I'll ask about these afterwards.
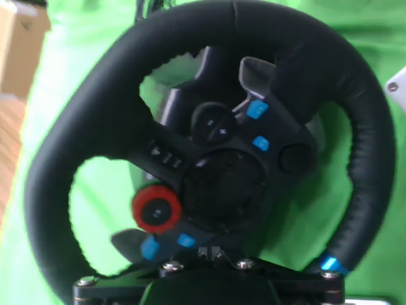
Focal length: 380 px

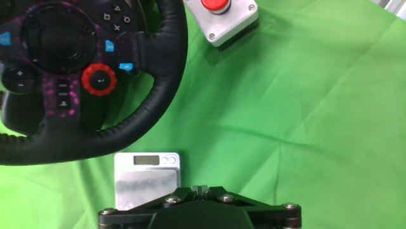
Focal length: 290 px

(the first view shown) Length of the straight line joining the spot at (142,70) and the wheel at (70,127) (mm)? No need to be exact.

55

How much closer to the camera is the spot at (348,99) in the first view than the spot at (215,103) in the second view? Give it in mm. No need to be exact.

148

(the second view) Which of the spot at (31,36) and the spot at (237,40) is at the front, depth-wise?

spot at (31,36)

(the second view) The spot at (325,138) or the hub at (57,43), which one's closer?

hub at (57,43)

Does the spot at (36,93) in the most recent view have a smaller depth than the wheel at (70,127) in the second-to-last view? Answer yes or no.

No

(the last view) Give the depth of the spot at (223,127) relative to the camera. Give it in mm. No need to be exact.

418

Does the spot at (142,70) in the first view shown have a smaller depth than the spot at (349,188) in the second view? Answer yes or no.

Yes

